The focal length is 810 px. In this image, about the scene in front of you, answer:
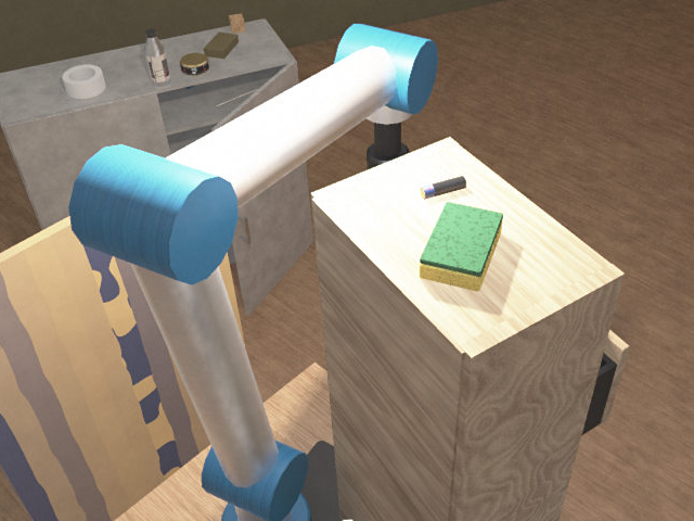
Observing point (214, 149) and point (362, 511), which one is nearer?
point (214, 149)

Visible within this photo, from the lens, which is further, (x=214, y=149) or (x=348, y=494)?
(x=348, y=494)

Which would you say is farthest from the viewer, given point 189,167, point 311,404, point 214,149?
point 311,404

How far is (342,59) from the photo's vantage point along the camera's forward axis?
1.183 meters

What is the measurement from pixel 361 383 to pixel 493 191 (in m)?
0.282

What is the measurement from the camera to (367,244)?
32.33 inches

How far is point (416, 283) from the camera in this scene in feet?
2.551

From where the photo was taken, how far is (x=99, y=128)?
2.427m

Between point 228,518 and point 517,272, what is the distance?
0.766m

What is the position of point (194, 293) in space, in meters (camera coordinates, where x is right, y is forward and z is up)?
(-0.158, 0.858, -0.034)

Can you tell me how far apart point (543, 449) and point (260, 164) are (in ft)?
1.483

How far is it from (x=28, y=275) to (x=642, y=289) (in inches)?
83.64

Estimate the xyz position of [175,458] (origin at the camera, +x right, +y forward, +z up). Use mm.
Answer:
(-387, 1860, -447)

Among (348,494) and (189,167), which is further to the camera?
(348,494)

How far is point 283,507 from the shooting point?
1.212 m

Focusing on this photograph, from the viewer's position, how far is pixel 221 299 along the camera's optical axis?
2.953ft

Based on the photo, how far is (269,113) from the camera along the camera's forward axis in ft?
3.088

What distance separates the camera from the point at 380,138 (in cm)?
127.8

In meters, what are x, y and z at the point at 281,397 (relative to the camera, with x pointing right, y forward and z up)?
(-0.123, 1.543, -0.259)

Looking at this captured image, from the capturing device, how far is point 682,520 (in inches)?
84.90

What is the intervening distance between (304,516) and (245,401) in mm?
379

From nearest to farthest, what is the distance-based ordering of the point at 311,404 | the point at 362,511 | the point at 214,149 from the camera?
the point at 214,149
the point at 362,511
the point at 311,404

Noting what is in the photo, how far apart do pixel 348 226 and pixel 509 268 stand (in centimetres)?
17.2
